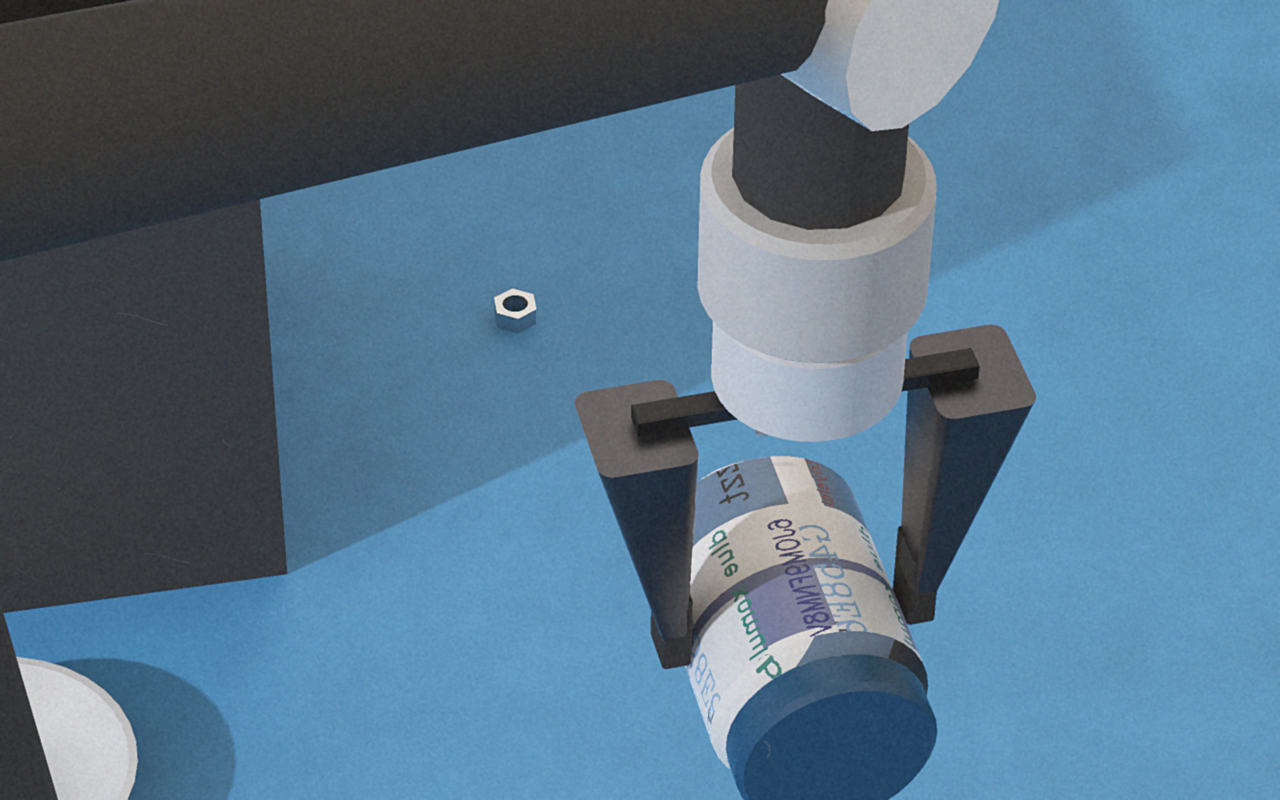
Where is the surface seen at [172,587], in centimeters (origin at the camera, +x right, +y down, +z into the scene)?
(-17.7, 7.1, 134.6)

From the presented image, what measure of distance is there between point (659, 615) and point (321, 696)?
272mm

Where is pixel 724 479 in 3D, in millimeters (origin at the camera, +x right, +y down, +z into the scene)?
(26, 25, 1110)

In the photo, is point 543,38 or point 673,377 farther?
point 673,377

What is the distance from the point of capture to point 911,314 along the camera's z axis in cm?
98.7

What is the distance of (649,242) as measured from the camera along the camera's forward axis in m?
1.500

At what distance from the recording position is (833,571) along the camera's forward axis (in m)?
1.081

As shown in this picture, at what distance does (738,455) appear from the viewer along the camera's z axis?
1.406 metres

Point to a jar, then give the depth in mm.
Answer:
(801,639), 1060 mm

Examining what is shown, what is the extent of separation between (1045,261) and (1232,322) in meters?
0.083

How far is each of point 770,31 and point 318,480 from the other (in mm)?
551

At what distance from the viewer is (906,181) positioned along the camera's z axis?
97.4cm

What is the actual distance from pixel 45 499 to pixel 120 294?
10.0 centimetres

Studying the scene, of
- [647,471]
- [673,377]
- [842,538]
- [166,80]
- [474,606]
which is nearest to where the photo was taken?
[166,80]

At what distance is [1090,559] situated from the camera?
4.483ft

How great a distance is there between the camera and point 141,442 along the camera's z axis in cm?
129.3

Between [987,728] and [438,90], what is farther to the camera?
[987,728]

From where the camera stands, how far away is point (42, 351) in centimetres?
125.4
